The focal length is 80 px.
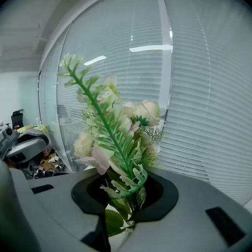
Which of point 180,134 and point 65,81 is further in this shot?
point 65,81

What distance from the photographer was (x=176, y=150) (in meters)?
0.263

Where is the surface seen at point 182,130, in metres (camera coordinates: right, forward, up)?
(0.207, 0.239, -0.015)

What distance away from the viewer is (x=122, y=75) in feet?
0.988

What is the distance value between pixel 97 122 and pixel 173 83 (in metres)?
0.283

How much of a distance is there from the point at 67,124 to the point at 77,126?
19.0 cm

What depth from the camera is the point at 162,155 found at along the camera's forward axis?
294 millimetres

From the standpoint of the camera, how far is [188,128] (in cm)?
22.9

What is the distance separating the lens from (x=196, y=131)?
21.6cm

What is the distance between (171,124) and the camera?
0.256 meters

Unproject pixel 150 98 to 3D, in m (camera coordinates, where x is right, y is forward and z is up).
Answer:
(0.094, 0.273, 0.106)

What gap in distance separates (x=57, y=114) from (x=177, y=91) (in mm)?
1138

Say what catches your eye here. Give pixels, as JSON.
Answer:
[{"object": "flowers", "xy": [115, 132]}]

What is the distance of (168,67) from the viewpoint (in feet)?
0.660

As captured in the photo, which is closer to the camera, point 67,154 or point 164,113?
point 164,113

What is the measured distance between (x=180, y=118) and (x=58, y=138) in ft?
4.474

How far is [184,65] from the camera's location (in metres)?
0.182
